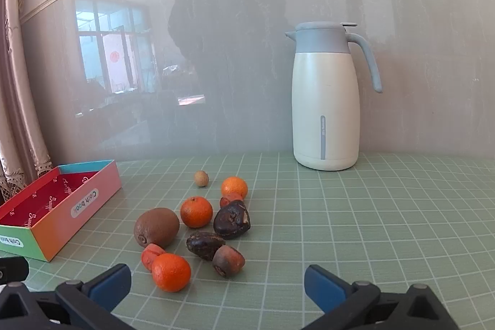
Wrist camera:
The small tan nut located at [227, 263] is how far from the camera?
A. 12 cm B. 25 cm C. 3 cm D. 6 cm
B. 25 cm
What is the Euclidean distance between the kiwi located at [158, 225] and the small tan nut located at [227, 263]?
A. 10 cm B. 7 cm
A. 10 cm
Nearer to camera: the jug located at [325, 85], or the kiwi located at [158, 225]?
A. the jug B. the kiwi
B. the kiwi
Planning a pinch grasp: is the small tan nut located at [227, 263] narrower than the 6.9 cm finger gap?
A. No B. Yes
B. Yes
